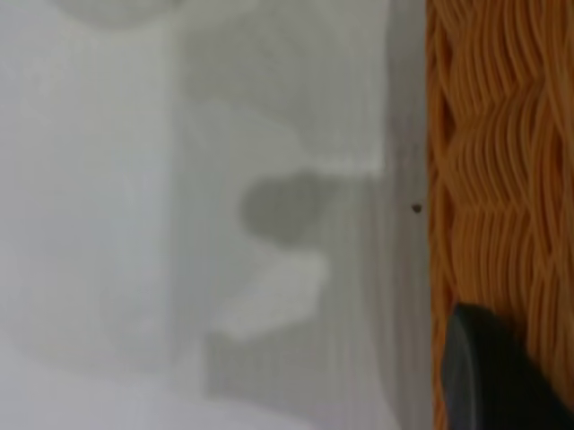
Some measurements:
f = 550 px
Prompt: Judging from the image, how far is the point at (26, 221) from the point at (135, 184)?
Options: 5.1 cm | 2.6 cm
Response: 5.1 cm

Prompt: How far does the point at (126, 163) lie from the point of view of this shot?
Options: 23.9 cm | 11.5 cm
Response: 23.9 cm

Prompt: Give the depth of the point at (50, 98) relative to the camera.
Options: 24.1 cm | 14.1 cm
Response: 24.1 cm

Prompt: distance from the point at (137, 113) to the point at (50, 98)?
Options: 15.7 cm | 7.8 cm | 3.9 cm
Response: 3.9 cm

Prompt: What's the distance from my viewpoint to the point at (56, 208)?
Options: 14.9 cm | 62.5 cm | 24.1 cm | 38.8 cm
Response: 24.1 cm

Prompt: What's the camera depth reading for the point at (137, 113)?
Options: 11.6 cm | 23.8 cm
Response: 23.8 cm

Prompt: What depth does the camera see the point at (135, 184) at?
Options: 34.0 cm | 16.7 cm | 23.8 cm | 48.6 cm
Response: 23.8 cm

Prompt: I want to know how far the point at (56, 208) is from the point at (123, 347).
Options: 9.4 cm | 6.7 cm
Response: 6.7 cm

